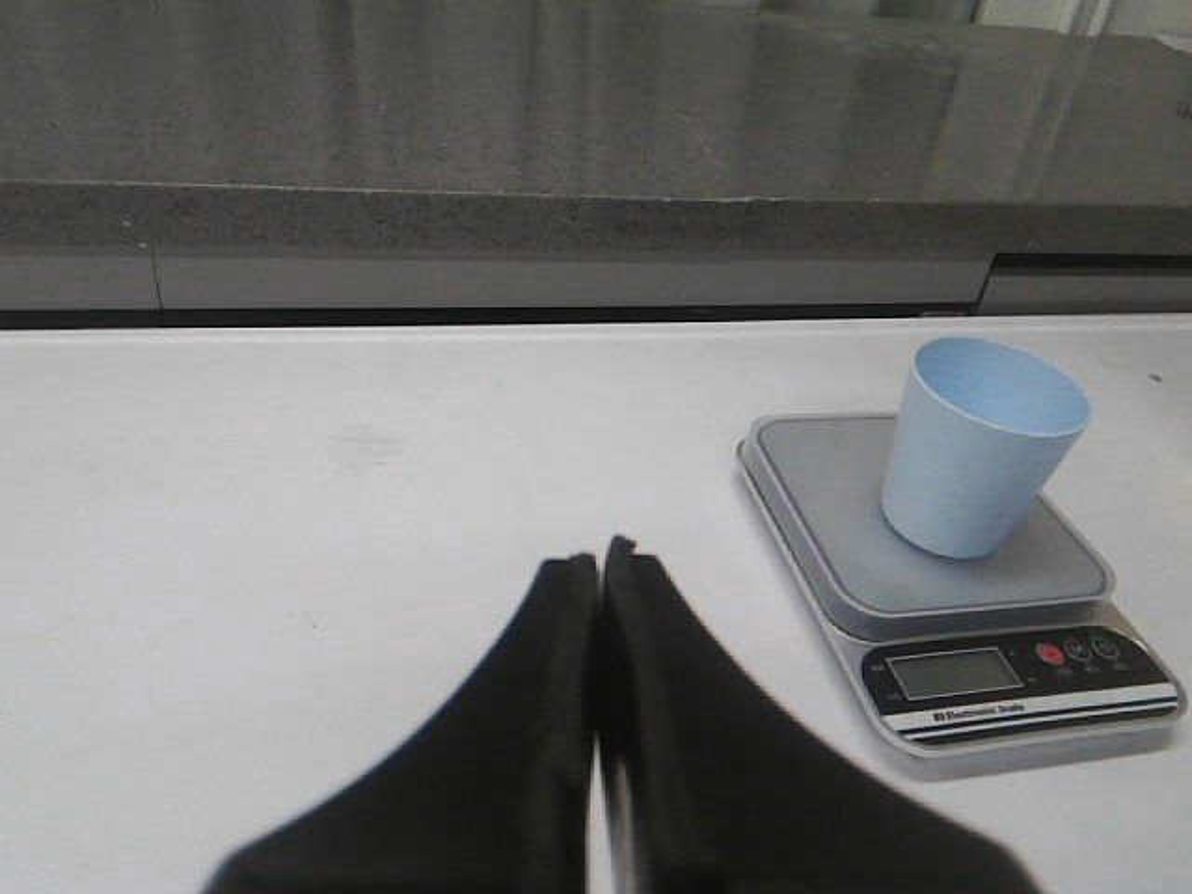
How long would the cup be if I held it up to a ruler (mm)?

104

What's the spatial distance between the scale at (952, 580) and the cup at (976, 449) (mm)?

69

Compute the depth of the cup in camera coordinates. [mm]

383

